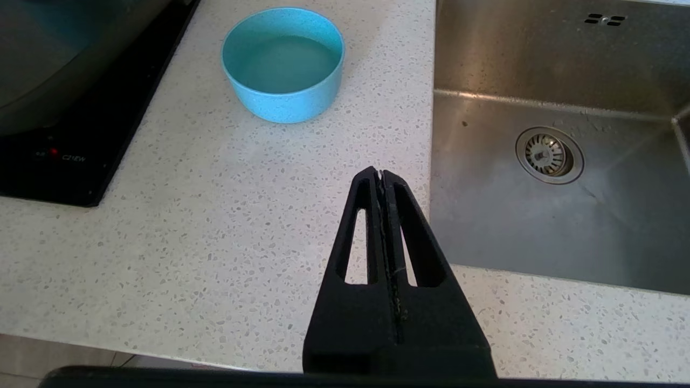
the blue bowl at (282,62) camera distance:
14.6 in
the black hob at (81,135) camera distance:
13.0 in
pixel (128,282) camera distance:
10.9 in
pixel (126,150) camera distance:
13.0 in
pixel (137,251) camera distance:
11.3 in
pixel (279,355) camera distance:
10.0 in
